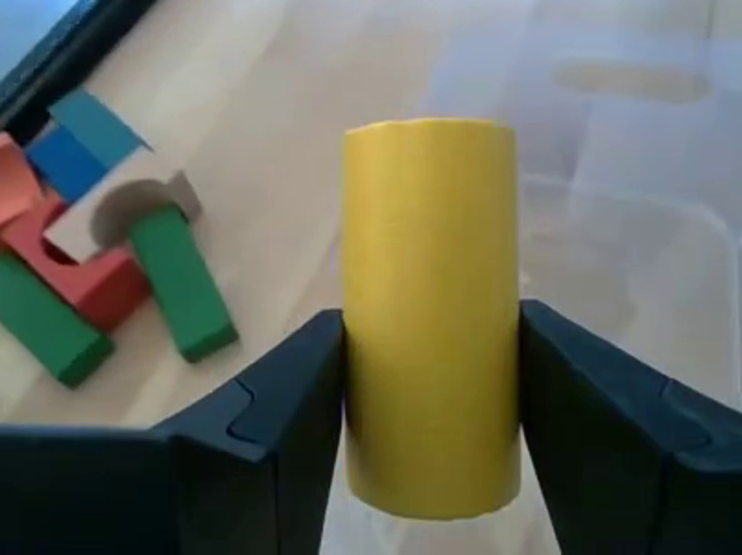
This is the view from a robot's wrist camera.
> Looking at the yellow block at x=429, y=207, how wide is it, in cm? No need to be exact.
I'd estimate 3 centimetres.
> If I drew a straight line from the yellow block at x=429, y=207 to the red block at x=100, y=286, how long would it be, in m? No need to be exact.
Best guess: 0.20 metres.
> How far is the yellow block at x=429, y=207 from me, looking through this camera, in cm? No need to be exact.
Estimated at 9 centimetres.
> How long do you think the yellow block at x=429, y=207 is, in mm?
I'd put the yellow block at x=429, y=207 at 61 millimetres.
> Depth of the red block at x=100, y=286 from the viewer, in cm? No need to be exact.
About 25 centimetres from the camera.
